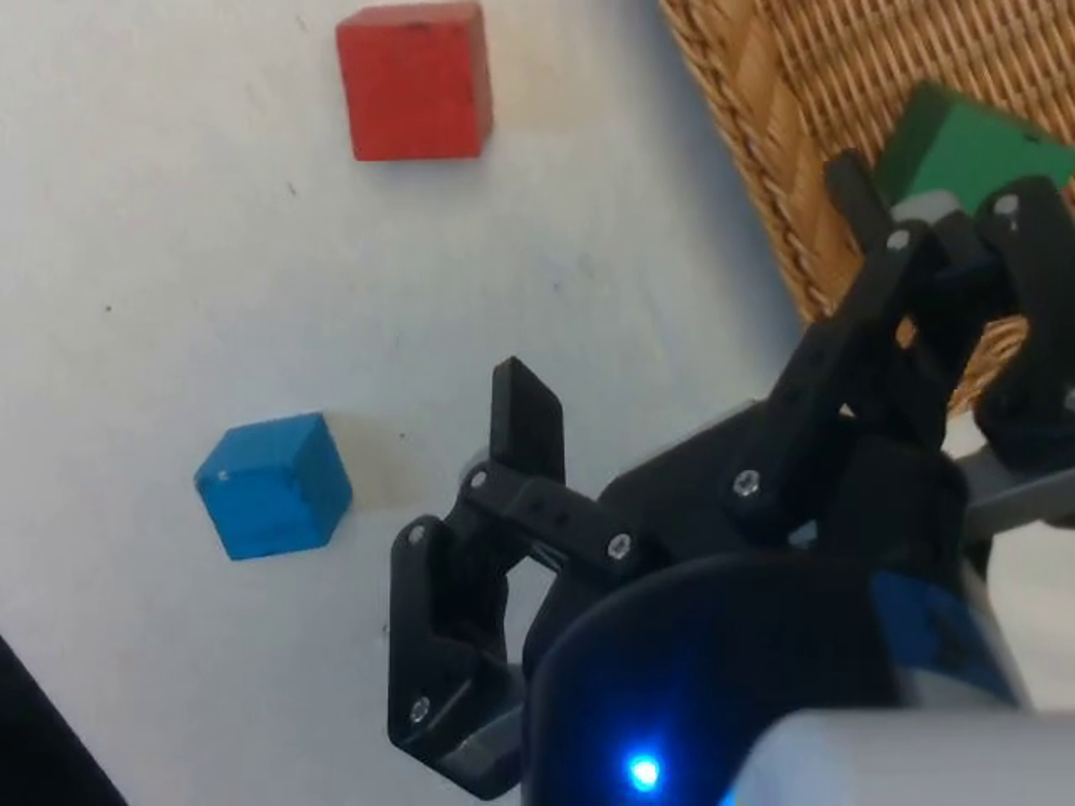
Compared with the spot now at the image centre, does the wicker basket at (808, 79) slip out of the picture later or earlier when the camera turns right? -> later
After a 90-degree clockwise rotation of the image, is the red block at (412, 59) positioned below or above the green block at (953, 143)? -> above
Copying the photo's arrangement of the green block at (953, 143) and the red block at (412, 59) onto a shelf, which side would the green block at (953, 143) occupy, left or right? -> right
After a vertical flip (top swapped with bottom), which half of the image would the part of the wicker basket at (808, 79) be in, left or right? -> right
